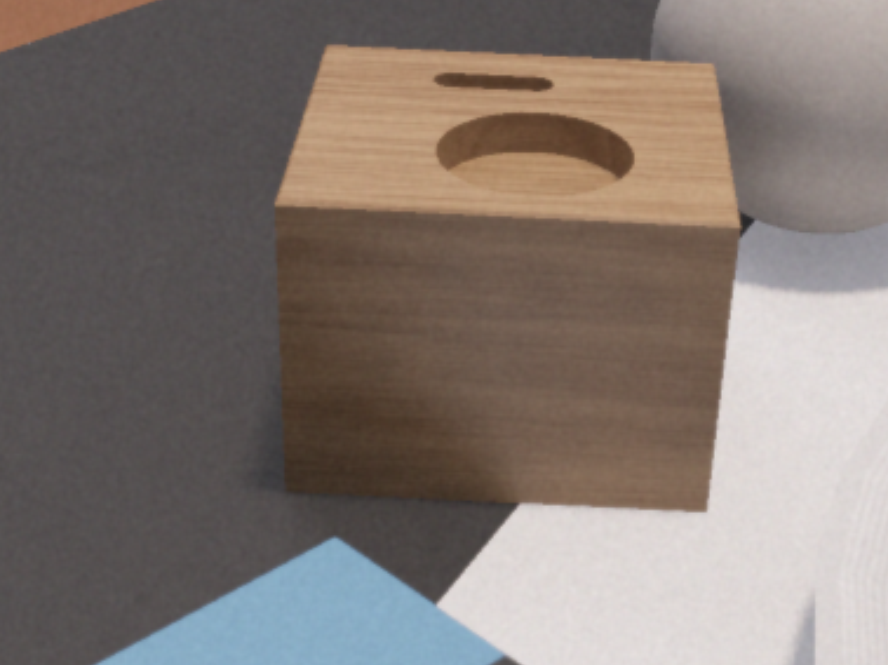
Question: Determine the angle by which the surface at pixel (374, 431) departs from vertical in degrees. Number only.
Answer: 0

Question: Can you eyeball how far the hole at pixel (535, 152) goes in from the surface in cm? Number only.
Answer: 0.7

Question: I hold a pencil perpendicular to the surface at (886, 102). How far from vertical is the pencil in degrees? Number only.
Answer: 81

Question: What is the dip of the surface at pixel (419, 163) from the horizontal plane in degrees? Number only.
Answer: 0

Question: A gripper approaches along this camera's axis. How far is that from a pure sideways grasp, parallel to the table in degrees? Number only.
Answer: 31

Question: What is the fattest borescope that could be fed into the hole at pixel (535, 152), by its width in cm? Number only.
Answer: 2.9

